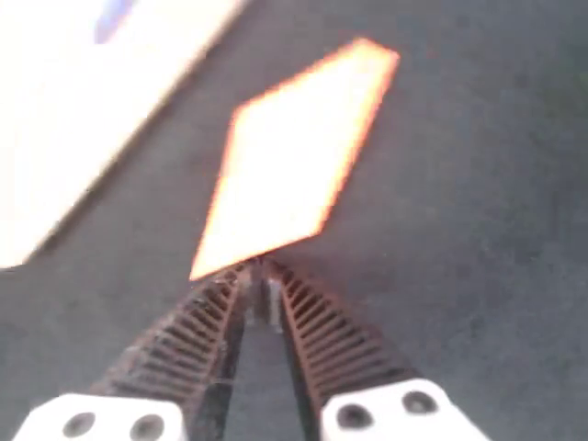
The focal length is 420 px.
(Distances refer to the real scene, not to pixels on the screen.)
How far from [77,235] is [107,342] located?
0.037 m

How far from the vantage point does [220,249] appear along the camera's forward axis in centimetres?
12.0

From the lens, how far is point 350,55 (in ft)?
0.334

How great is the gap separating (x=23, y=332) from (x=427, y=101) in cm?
13.4

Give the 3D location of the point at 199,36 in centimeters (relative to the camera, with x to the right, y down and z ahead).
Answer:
(-2.1, -4.2, 9.8)

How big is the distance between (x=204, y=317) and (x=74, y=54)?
0.226 feet

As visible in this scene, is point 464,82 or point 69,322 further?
point 69,322

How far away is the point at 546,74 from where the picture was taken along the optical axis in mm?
105

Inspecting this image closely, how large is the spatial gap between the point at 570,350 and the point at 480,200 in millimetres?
67

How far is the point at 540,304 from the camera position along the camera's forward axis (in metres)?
0.132

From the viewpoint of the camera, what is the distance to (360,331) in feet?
0.309

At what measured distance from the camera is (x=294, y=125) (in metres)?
0.108

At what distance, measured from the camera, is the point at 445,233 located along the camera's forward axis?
121 millimetres

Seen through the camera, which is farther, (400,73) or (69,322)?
(69,322)

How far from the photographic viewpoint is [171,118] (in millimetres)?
106

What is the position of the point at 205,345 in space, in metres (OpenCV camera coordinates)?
(-0.018, 0.029, 0.091)

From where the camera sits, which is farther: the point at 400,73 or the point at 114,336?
the point at 114,336
